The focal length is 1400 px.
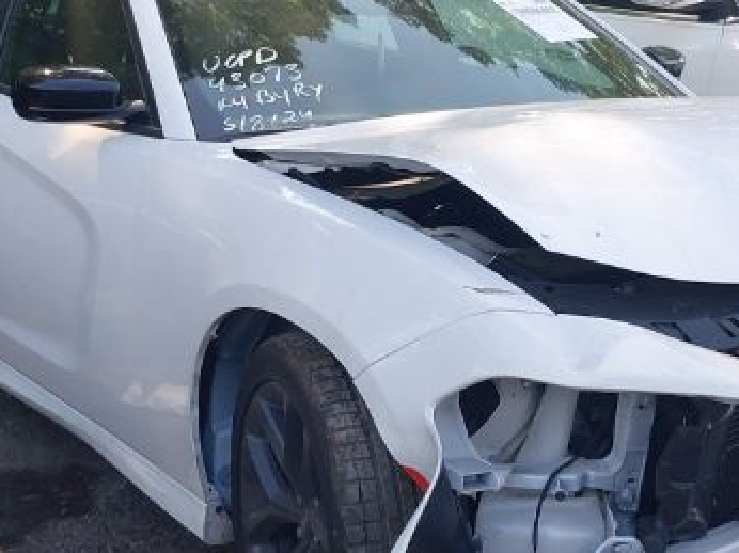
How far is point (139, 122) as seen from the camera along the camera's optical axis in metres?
3.67

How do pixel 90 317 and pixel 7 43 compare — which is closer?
pixel 90 317

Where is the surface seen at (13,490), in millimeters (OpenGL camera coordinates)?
(-1102, -663, -4383)

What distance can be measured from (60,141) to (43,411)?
2.70 ft

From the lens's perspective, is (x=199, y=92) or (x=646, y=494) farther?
(x=199, y=92)

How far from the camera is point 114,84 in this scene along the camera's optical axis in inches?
139

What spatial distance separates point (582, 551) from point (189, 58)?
1.80m

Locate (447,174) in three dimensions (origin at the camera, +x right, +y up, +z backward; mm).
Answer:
(160, 210, -2878)

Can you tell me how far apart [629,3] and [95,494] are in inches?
149

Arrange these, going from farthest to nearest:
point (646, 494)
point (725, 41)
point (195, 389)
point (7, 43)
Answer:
1. point (725, 41)
2. point (7, 43)
3. point (195, 389)
4. point (646, 494)

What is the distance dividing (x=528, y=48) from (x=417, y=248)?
154 cm

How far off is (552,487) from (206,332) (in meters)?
1.03

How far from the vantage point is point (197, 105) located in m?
3.61

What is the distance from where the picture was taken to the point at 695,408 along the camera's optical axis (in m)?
2.55

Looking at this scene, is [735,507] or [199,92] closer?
[735,507]

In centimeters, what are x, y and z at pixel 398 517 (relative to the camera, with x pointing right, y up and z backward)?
(6, -47, -275)

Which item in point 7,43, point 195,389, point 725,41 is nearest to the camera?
point 195,389

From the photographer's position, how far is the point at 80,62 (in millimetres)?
4084

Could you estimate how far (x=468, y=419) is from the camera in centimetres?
274

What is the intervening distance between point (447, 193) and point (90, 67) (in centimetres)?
126

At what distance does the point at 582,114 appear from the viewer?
3377 mm

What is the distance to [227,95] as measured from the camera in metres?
3.65

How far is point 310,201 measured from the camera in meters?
3.10
